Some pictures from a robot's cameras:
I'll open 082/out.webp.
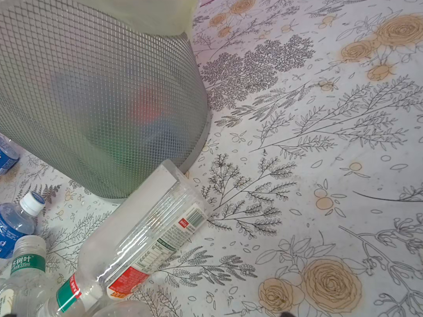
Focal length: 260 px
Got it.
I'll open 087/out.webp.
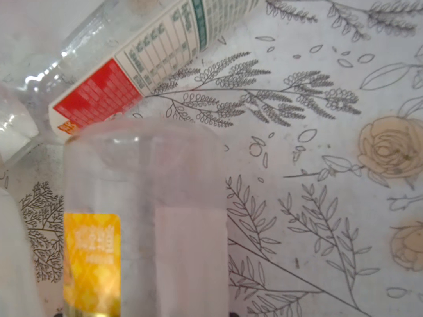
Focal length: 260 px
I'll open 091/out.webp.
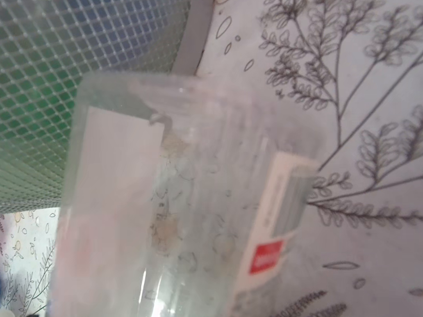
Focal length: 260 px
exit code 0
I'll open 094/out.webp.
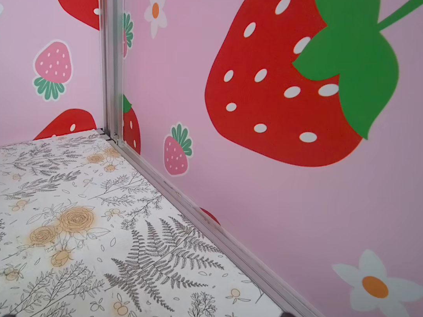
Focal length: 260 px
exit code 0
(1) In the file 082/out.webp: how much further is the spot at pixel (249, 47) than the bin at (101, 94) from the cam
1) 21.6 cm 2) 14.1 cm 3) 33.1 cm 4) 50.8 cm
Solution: 1)
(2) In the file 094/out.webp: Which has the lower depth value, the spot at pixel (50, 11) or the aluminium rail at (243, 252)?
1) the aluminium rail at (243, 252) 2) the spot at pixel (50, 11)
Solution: 1)
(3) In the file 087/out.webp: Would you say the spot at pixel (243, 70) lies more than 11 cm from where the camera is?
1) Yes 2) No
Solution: 1)
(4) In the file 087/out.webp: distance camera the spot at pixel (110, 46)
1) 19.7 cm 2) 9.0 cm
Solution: 2)
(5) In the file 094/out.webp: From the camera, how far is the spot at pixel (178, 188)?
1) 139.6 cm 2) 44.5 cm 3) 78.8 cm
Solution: 2)
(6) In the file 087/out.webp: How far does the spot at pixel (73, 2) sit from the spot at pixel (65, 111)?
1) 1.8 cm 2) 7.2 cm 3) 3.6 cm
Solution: 3)
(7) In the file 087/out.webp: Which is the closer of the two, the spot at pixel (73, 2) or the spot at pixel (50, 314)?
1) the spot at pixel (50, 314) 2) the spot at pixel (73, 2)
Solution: 2)
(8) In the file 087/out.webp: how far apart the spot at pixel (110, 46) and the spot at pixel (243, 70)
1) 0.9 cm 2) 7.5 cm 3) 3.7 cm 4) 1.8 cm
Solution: 2)
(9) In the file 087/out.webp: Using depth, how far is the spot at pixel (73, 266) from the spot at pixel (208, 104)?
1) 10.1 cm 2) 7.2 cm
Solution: 1)
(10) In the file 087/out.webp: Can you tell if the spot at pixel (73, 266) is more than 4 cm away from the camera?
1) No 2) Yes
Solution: 2)
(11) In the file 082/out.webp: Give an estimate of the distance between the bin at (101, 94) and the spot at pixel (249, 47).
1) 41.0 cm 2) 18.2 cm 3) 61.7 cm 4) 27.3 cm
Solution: 4)
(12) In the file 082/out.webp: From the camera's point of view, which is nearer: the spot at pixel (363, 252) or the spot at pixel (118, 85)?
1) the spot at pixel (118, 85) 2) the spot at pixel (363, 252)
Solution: 1)
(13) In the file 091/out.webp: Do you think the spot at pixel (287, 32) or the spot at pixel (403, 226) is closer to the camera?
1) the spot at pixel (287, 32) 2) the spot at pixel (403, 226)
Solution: 2)
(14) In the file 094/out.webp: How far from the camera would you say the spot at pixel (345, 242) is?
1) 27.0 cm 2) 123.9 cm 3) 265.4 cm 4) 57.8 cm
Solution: 1)
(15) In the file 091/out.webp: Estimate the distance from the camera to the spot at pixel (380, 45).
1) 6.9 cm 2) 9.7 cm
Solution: 2)
